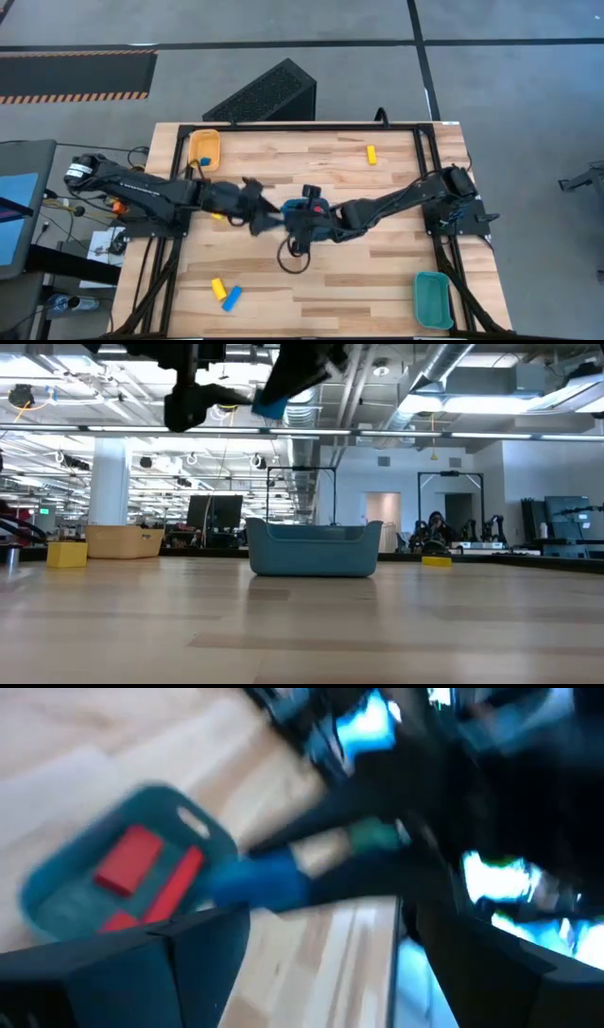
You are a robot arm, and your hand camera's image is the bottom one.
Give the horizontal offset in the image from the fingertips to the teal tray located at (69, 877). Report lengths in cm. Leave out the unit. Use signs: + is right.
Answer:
-19.4
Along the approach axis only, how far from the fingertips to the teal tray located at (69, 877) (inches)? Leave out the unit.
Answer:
4.8
